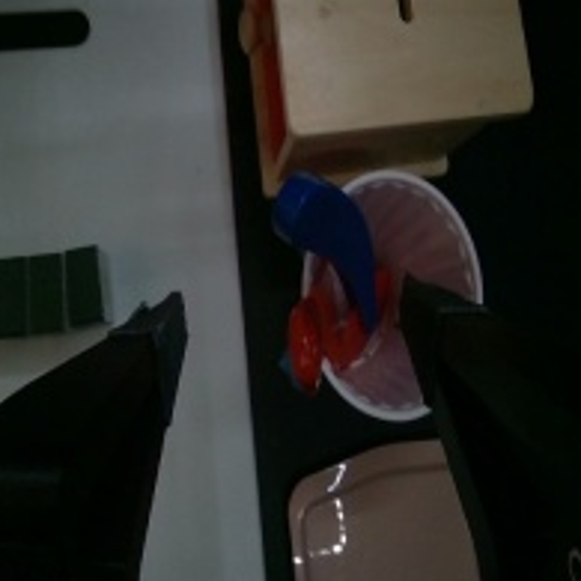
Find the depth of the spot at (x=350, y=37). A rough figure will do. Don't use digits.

Twenty-eight centimetres

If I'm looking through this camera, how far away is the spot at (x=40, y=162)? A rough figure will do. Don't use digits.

Thirty-four centimetres

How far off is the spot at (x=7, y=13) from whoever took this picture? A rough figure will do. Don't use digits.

Thirty-four centimetres

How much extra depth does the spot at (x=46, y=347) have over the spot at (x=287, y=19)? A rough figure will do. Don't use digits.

Six centimetres

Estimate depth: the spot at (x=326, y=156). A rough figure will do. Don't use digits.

Thirty-one centimetres

